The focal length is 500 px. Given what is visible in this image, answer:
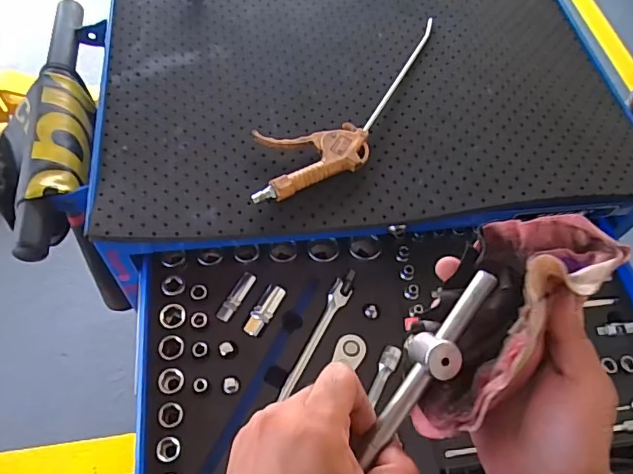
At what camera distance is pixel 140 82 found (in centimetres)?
65.1

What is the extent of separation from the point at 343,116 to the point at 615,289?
0.407 m

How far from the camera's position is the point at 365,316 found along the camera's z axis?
0.589 meters

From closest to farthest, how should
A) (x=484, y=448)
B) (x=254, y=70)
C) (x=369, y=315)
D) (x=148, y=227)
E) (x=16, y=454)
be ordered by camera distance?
(x=484, y=448) < (x=148, y=227) < (x=369, y=315) < (x=254, y=70) < (x=16, y=454)

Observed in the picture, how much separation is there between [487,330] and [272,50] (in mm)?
527

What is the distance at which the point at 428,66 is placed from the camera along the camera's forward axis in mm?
689

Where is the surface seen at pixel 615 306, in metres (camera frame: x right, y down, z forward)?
(0.370, 0.086, 0.628)

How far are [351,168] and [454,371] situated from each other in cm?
33.4

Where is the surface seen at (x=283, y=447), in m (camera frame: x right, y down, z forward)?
(-0.017, 0.107, 0.255)

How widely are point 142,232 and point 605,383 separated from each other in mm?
432

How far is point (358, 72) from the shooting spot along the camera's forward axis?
69.1cm

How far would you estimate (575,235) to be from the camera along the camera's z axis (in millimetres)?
329

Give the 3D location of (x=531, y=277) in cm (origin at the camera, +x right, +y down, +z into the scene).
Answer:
(12.4, 2.4, 29.2)

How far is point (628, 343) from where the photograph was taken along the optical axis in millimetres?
600

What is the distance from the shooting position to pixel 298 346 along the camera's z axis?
1.867 feet

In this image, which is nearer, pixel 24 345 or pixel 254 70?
pixel 254 70

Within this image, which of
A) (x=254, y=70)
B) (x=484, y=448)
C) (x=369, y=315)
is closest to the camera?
(x=484, y=448)

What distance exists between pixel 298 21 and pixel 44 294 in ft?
4.293

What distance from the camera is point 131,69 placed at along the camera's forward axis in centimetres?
66.2

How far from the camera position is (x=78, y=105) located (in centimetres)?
68.3

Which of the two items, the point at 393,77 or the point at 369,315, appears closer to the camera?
the point at 369,315

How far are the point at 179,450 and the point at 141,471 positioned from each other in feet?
0.124
